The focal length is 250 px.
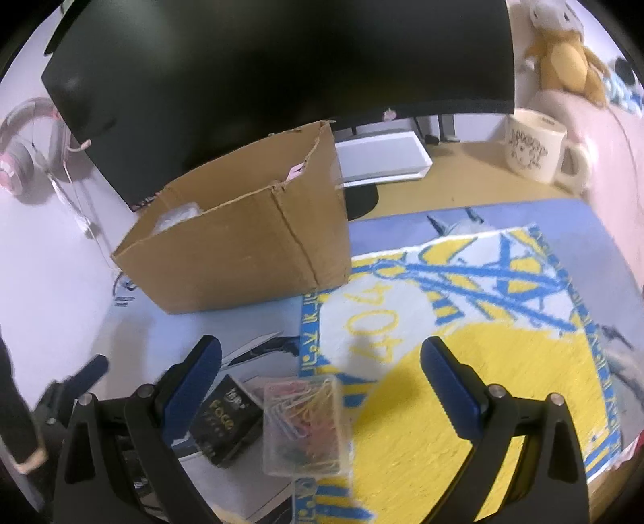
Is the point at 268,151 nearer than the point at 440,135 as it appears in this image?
Yes

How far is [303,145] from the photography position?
0.256m

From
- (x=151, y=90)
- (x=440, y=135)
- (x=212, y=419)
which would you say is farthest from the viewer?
(x=440, y=135)

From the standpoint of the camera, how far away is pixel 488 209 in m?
0.222

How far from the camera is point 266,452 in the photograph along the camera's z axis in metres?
0.120

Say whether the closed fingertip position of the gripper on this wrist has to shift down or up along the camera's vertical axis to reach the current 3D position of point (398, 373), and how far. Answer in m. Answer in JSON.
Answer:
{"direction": "down", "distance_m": 0.035}

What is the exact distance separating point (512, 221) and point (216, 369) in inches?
11.23

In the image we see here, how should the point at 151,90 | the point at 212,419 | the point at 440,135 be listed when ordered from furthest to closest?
the point at 440,135 → the point at 151,90 → the point at 212,419

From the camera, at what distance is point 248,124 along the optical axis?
9.60 inches

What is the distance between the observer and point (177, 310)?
24.3 centimetres

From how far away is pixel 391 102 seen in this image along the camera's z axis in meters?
0.216

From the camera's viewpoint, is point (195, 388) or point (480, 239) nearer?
point (195, 388)

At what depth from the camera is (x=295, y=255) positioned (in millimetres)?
174

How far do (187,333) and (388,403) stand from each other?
0.696 feet

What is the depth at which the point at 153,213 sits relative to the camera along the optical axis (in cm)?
26.1

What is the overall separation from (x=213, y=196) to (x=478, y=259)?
32.0cm

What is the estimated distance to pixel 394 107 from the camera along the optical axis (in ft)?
0.721

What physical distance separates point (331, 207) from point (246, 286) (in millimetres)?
95

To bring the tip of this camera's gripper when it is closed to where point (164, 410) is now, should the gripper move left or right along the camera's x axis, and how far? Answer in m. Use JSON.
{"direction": "left", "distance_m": 0.051}

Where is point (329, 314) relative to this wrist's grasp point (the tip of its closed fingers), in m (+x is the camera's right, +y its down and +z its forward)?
(0.006, 0.001, 0.072)

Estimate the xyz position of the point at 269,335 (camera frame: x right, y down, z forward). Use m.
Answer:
(-0.044, 0.058, 0.207)

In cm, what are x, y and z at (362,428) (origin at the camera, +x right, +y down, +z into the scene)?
(2.7, 10.3, 13.5)

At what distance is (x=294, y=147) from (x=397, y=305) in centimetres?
20.2

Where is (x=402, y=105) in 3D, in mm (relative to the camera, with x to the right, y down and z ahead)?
(88, -175, 216)

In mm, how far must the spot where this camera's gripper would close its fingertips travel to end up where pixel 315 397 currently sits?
44

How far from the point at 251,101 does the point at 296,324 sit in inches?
9.32
